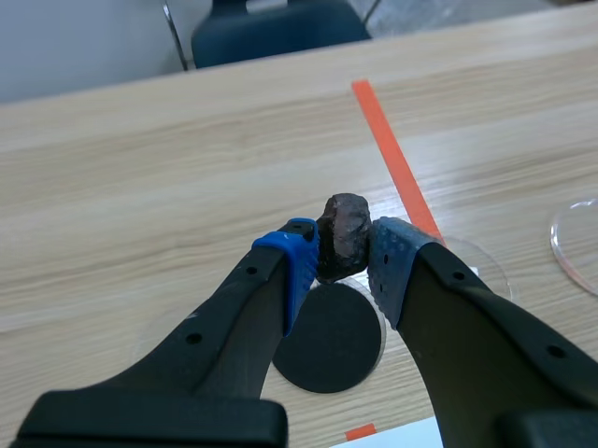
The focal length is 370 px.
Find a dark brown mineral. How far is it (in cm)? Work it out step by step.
Position in the image: (344, 236)
Edges: (344, 193), (344, 277)
Span in the image = 277 - 193 = 84 px
True span ≈ 3.2 cm
Depth = focal length * true span / span in the image = 370 * 3.2 / 84 = 14.1 cm
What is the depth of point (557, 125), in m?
0.357
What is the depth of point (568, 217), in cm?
31.0
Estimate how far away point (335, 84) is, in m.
0.384
